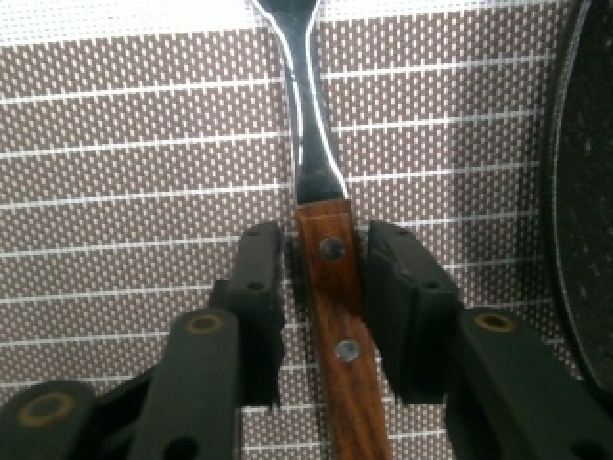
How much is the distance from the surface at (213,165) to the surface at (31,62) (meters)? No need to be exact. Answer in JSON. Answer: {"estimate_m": 0.05}
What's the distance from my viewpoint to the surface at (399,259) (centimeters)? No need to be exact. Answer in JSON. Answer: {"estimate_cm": 8}
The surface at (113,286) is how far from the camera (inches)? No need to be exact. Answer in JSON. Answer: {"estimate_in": 4}
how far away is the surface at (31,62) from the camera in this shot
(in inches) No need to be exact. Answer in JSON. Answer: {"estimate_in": 4}
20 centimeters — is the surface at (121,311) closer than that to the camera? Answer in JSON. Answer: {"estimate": true}
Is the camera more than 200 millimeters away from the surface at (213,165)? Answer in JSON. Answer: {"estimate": false}
